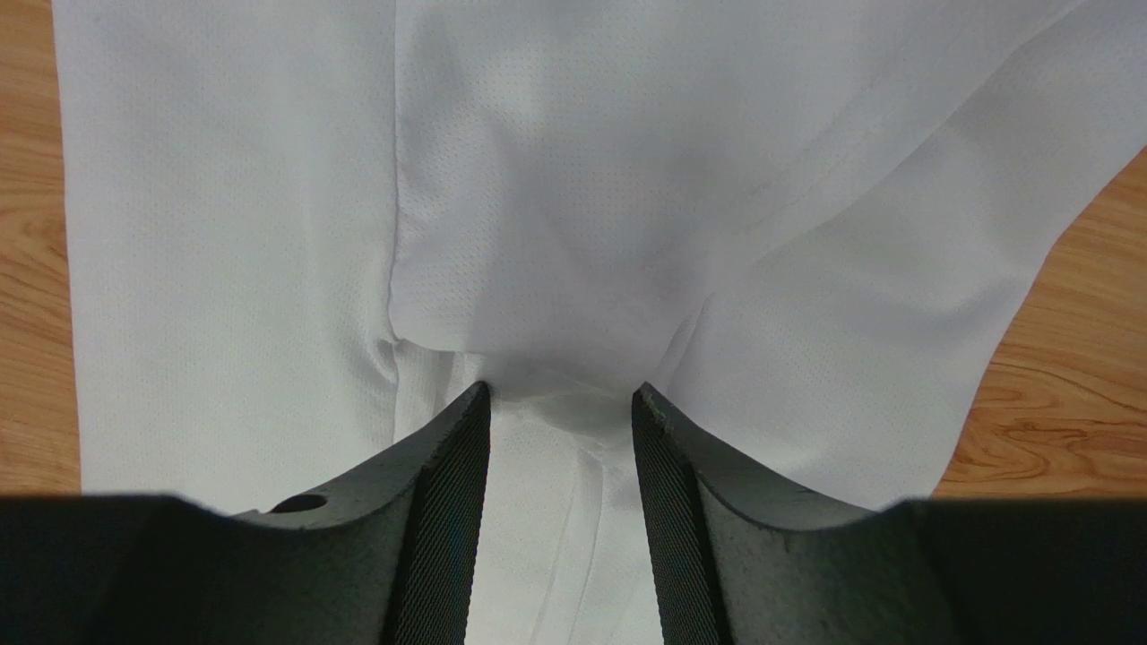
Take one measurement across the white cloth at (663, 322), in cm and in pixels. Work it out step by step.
True span ≈ 25.9 cm
Edges: (74, 322), (1007, 322)
Span in the image = 1007 - 74 = 933 px
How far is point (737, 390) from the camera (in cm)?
16.4
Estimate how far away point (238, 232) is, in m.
0.15
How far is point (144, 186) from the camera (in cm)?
14.7
